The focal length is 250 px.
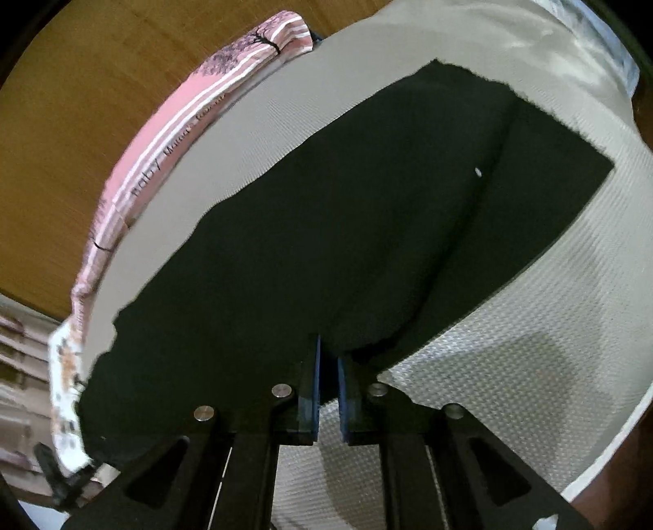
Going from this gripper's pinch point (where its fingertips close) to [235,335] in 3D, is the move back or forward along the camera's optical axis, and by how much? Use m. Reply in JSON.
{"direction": "forward", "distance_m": 0.034}

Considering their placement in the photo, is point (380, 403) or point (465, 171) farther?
point (465, 171)

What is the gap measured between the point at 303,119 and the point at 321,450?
0.275 meters

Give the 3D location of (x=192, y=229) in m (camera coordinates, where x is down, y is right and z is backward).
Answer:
(-0.054, -0.151, -0.255)

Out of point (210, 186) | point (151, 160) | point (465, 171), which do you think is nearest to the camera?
point (465, 171)

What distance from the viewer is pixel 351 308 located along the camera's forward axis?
126mm

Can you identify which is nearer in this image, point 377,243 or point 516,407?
point 516,407

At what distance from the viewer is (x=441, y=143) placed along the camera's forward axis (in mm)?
128

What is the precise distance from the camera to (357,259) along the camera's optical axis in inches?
5.23

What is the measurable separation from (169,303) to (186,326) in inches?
1.90

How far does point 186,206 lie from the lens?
0.287m

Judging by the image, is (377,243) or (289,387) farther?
(377,243)

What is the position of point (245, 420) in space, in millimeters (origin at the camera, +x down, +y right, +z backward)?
(42, -23, -63)

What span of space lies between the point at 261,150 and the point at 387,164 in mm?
153

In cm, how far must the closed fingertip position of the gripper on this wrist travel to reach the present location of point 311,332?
1.1

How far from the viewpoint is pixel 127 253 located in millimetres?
399

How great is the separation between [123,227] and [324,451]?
0.606 m

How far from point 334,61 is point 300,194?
0.254 meters

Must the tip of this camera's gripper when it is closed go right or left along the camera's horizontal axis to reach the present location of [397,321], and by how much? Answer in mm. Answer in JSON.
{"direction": "right", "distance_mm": 32}

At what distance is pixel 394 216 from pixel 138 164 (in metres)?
0.506

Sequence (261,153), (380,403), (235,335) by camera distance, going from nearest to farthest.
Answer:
(380,403), (235,335), (261,153)

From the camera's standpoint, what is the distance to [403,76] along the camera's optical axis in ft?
0.572

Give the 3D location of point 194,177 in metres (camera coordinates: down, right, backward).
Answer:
(-0.145, -0.190, -0.311)

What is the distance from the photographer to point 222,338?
17.0 centimetres

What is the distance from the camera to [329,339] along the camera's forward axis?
0.413 ft

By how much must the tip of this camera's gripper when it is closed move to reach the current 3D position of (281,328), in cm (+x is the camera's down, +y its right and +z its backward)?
(-0.6, -2.6, -1.4)

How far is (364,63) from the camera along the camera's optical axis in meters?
0.218
